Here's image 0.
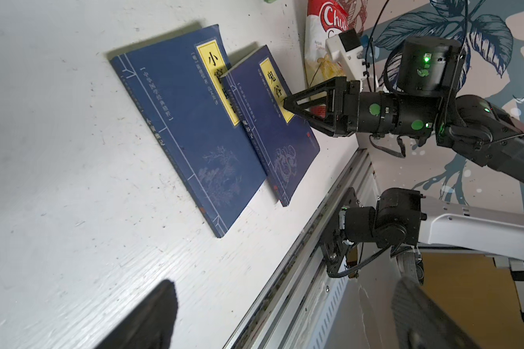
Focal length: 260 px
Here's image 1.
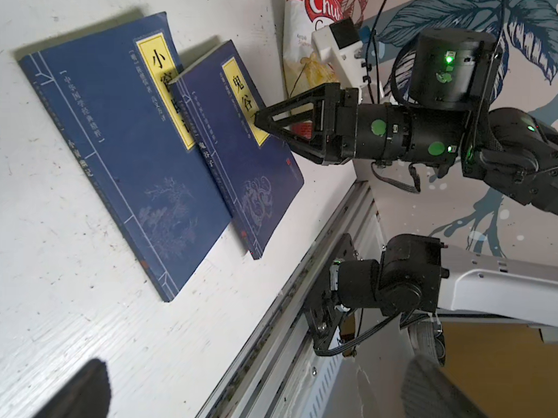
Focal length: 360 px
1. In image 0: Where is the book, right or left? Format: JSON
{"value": "left"}
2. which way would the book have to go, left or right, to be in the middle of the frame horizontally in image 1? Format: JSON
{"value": "right"}
